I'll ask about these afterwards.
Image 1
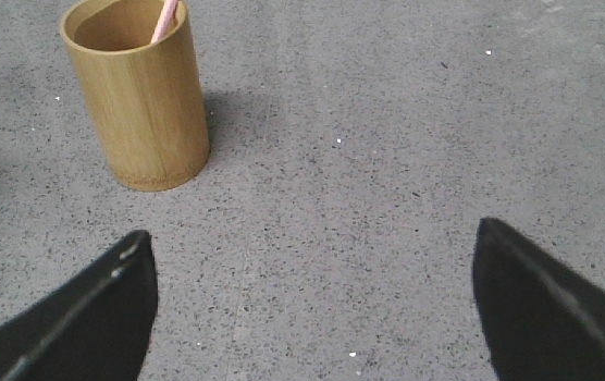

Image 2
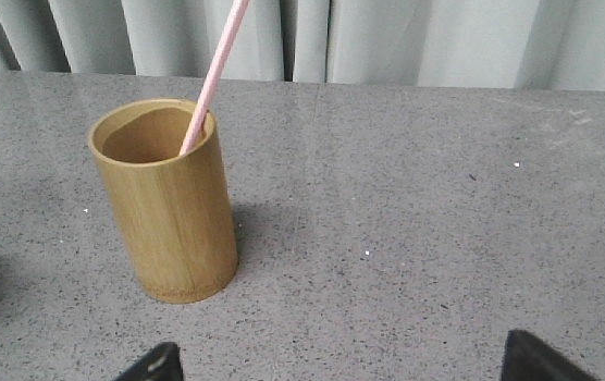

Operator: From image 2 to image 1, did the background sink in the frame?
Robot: no
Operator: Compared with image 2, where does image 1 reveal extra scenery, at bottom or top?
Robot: bottom
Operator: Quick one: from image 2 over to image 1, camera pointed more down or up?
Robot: down
